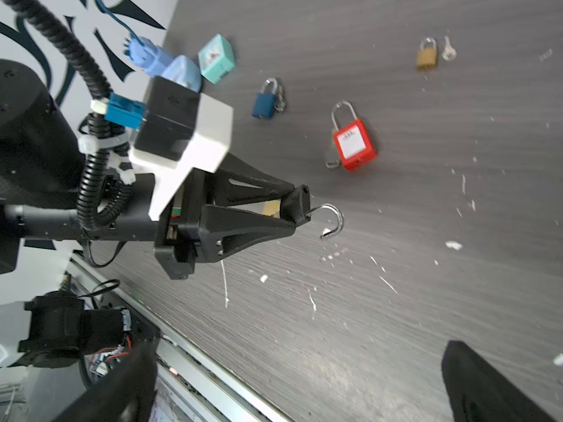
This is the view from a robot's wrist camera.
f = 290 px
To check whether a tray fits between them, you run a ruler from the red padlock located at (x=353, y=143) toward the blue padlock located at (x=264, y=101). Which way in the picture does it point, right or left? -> Left
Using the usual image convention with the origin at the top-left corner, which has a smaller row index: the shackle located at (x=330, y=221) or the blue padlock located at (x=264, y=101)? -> The blue padlock
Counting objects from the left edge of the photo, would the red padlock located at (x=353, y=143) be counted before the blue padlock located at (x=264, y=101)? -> No
